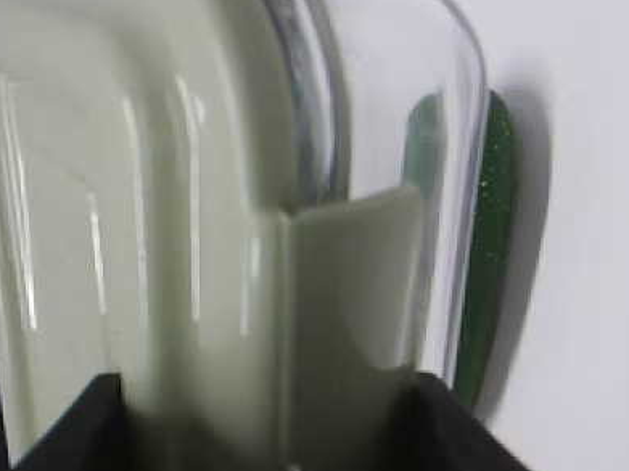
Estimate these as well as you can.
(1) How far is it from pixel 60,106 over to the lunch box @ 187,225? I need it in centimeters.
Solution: 3.6cm
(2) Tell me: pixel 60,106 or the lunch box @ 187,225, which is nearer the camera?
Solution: the lunch box @ 187,225
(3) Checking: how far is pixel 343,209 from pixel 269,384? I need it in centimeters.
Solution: 2.2cm
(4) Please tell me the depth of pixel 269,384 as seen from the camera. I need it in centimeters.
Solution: 8.9cm
